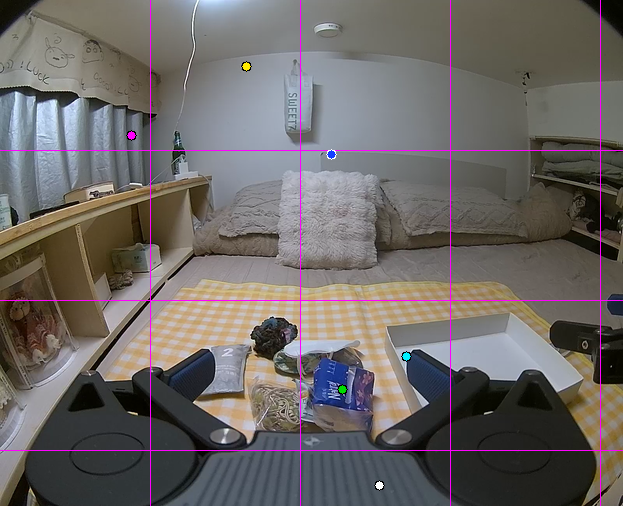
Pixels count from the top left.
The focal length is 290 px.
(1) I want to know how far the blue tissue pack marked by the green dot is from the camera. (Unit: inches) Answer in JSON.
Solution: {"answer_in": 14.6}
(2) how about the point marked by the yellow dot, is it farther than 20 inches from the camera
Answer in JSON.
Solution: {"answer": true}
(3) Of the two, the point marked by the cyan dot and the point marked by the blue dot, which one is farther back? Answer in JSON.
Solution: {"answer": "point marked by the blue dot"}
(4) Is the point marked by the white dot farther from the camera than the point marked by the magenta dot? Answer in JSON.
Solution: {"answer": false}
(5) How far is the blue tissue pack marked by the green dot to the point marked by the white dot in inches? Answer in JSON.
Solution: {"answer_in": 13.4}
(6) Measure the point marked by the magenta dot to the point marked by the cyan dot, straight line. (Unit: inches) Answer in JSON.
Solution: {"answer_in": 55.9}
